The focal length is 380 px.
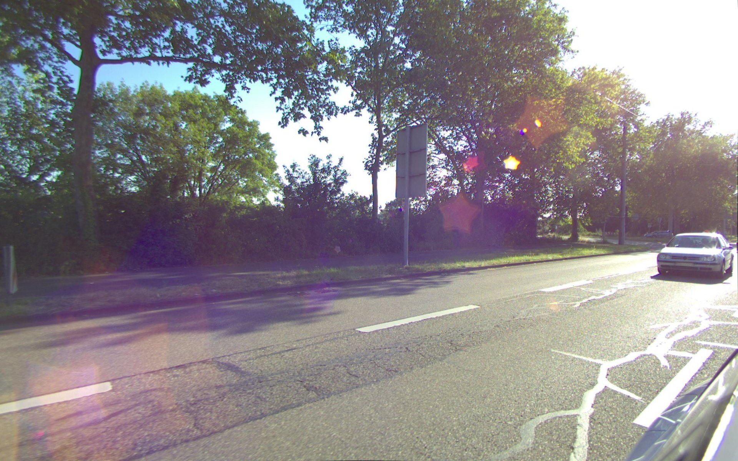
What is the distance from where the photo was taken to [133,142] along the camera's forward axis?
43.1 metres

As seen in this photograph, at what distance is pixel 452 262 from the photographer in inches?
557

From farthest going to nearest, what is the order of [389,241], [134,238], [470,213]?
1. [470,213]
2. [389,241]
3. [134,238]

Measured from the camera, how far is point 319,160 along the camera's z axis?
20.0 meters

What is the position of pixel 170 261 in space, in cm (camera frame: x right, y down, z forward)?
(-598, 105, 1176)

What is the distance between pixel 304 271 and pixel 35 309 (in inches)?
245

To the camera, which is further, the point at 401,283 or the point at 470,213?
the point at 470,213

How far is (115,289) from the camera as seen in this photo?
784cm

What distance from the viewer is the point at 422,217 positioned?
30.0 m

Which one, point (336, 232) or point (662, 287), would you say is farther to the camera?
point (336, 232)

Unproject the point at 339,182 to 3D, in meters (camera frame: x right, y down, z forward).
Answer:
(-1.37, -2.29, 20.91)

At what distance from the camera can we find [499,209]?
104ft

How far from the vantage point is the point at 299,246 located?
1550 cm

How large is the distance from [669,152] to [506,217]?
111 ft

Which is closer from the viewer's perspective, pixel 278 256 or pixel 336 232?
pixel 278 256

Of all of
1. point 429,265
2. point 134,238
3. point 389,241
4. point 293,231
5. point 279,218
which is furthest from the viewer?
point 389,241

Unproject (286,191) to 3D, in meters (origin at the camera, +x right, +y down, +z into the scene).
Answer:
(-4.04, -1.72, 19.87)

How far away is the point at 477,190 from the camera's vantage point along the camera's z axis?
95.0ft

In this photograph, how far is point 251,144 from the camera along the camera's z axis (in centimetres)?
4838

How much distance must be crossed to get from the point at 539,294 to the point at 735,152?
71.5 meters

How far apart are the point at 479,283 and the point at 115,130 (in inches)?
1711

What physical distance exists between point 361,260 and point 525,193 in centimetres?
1903

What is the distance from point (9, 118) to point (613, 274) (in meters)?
22.1
